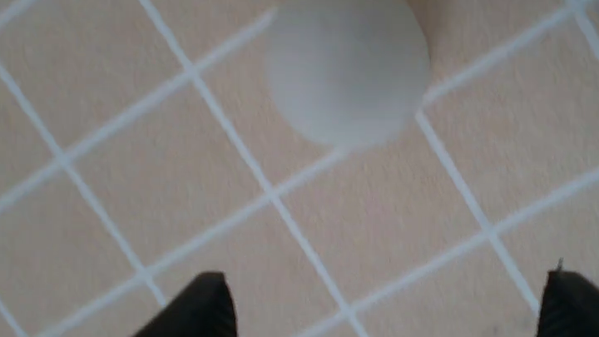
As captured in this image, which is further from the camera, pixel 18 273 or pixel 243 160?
pixel 18 273

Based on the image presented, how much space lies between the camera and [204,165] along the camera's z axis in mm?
215

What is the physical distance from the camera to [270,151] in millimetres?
209

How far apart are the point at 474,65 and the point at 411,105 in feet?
0.103

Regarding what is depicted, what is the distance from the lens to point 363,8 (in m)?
0.162

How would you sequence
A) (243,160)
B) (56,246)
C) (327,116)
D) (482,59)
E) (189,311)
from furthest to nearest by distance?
(56,246), (243,160), (482,59), (327,116), (189,311)

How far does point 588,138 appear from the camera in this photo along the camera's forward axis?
0.189 metres

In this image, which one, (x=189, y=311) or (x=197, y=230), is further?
(x=197, y=230)

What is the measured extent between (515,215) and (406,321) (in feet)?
0.145

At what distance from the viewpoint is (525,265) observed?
202 mm

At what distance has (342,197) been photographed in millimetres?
208

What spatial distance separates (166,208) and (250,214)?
0.081ft

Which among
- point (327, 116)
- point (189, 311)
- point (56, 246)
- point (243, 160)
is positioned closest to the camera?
point (189, 311)

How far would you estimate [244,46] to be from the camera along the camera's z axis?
202mm

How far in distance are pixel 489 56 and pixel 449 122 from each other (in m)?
0.020

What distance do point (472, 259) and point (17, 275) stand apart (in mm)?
137

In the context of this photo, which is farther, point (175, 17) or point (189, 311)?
point (175, 17)

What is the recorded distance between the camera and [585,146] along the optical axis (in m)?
0.190

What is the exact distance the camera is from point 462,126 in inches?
7.69

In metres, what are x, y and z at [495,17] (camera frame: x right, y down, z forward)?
(0.049, -0.038, 0.186)

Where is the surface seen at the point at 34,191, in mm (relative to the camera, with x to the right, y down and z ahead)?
(-77, 7, 229)

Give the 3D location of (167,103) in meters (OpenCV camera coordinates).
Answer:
(-0.036, -0.018, 0.212)

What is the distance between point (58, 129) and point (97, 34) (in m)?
0.031
